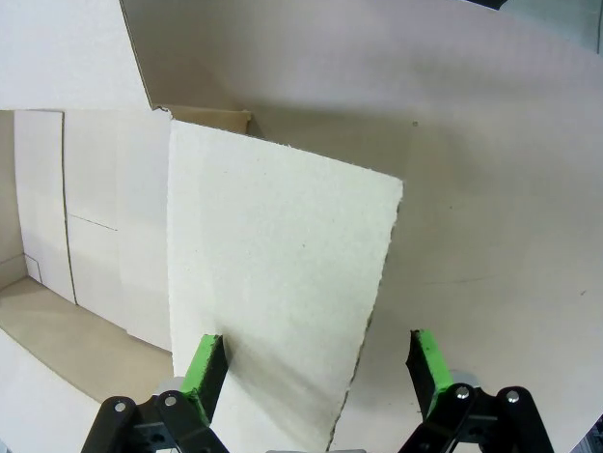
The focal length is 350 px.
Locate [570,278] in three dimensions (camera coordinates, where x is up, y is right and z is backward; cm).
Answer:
(-4.0, 21.3, -21.5)

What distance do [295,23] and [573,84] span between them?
20.6 centimetres

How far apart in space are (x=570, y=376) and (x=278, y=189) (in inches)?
12.56

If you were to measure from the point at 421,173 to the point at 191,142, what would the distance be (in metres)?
0.157

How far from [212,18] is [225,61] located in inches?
1.56

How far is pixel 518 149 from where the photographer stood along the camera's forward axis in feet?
0.672

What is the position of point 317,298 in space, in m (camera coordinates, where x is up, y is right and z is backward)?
(-0.026, 0.006, -0.124)

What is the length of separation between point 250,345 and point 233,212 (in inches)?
2.29

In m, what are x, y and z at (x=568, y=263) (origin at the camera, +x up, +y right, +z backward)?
(-0.027, 0.207, -0.213)

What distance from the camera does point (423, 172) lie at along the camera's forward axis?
0.753ft

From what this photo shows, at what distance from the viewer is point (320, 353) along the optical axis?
0.128 meters

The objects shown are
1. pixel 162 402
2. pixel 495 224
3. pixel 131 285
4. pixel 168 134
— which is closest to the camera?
pixel 162 402

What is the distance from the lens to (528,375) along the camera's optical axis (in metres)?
0.245

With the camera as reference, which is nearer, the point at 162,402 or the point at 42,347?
the point at 162,402

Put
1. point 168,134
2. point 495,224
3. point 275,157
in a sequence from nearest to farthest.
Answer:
point 275,157 < point 495,224 < point 168,134

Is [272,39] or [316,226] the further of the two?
[272,39]

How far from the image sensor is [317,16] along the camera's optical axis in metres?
0.217

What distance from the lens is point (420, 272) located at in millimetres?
250

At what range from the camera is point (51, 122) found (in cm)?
31.0

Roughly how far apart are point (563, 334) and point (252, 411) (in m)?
0.259

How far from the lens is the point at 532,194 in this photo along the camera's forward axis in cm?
21.0

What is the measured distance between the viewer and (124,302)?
34.5 cm
